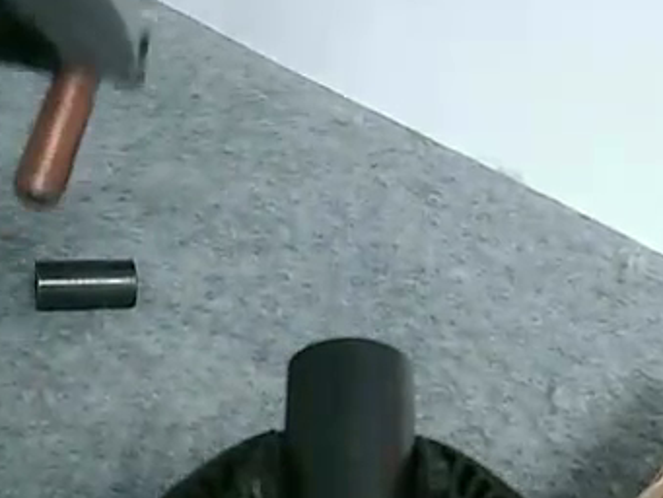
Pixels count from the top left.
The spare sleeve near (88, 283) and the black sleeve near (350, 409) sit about 8 in from each other.
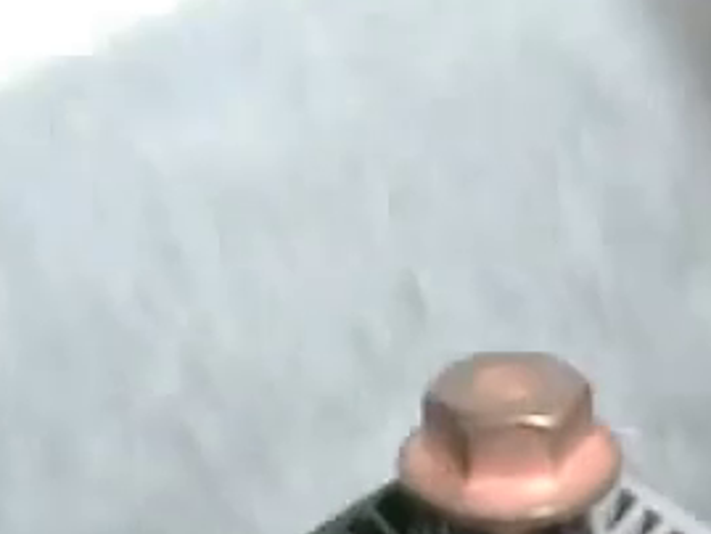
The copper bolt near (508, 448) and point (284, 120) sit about 10 in from each other.
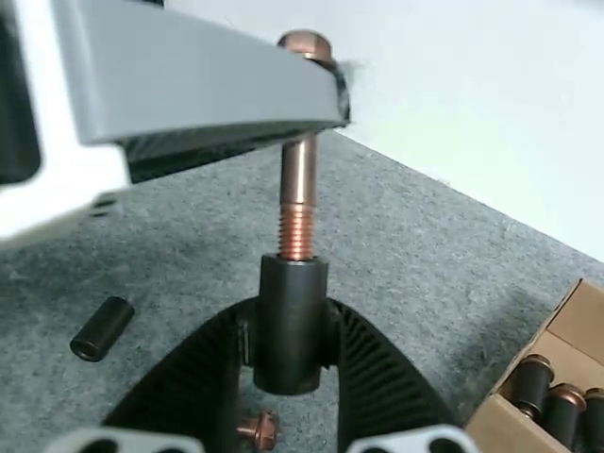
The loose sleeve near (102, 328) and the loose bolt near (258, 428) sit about 4 in from each other.
